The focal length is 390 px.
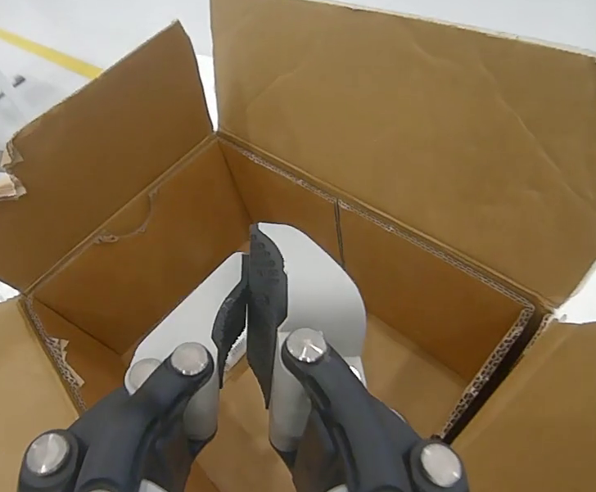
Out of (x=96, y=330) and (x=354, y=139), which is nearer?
(x=354, y=139)

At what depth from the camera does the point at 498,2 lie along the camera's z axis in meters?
1.78

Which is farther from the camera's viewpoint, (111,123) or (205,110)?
(205,110)

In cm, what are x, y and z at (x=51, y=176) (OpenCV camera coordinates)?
(-17.8, -4.9, 26.1)

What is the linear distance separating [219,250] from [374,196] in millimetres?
235

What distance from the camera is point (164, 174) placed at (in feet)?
1.15

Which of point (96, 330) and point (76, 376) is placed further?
point (96, 330)

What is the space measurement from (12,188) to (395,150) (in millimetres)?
254

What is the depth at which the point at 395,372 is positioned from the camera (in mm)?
370

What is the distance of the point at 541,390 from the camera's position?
0.19m

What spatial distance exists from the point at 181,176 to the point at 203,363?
30.7cm

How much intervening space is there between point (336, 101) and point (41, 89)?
2524 mm

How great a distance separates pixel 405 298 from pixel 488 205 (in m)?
0.13

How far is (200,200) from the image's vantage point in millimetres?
392

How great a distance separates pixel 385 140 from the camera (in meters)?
0.25

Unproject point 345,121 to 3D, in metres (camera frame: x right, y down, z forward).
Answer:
(0.028, -0.080, 0.261)

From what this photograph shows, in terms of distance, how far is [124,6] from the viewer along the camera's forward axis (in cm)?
257.1

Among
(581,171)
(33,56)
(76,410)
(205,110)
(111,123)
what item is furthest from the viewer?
(33,56)

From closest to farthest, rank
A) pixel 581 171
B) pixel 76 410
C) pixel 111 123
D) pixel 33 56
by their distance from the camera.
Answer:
pixel 581 171
pixel 76 410
pixel 111 123
pixel 33 56

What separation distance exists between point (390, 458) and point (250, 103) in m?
0.29

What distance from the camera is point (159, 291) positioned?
16.50 inches

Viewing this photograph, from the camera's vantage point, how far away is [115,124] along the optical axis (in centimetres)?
27.6

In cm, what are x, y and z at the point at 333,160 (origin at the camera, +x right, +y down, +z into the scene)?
(2.2, -6.0, 28.7)
